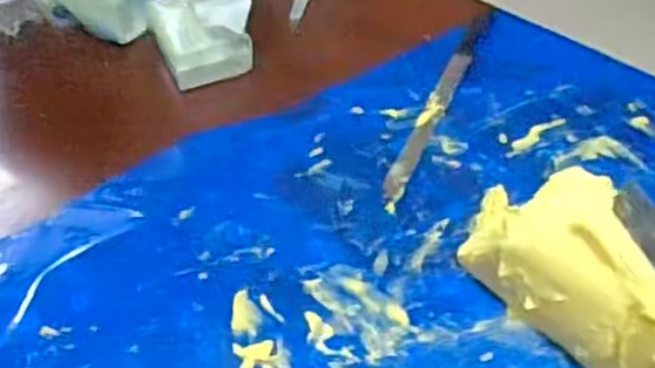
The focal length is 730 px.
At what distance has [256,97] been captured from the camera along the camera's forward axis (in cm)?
103.1

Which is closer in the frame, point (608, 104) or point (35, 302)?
point (35, 302)

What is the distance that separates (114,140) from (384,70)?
365 millimetres

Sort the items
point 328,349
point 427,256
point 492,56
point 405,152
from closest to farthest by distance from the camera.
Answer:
point 328,349
point 427,256
point 405,152
point 492,56

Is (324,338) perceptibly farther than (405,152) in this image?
No

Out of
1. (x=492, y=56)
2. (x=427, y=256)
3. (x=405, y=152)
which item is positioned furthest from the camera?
(x=492, y=56)

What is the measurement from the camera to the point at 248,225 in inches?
27.61

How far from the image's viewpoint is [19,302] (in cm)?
62.5

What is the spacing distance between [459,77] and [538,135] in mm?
119

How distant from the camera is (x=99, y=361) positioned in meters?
0.596

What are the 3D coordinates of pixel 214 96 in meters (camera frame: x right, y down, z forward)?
(-0.157, -0.121, 1.006)

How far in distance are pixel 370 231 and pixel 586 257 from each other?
212 mm

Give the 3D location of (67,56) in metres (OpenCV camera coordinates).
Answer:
(-0.331, -0.162, 0.917)

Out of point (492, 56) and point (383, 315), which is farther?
point (492, 56)

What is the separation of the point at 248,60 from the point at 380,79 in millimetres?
157

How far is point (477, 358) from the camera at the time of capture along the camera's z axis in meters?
0.594

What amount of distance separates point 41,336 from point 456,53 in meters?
0.562

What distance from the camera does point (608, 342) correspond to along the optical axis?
0.536m

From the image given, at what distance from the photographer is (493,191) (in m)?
0.716

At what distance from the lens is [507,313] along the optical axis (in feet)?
2.027

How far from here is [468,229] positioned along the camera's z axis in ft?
2.277

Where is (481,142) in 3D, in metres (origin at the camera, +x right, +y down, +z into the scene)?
(0.160, -0.043, 0.776)

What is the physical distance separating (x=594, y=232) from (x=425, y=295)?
0.517ft
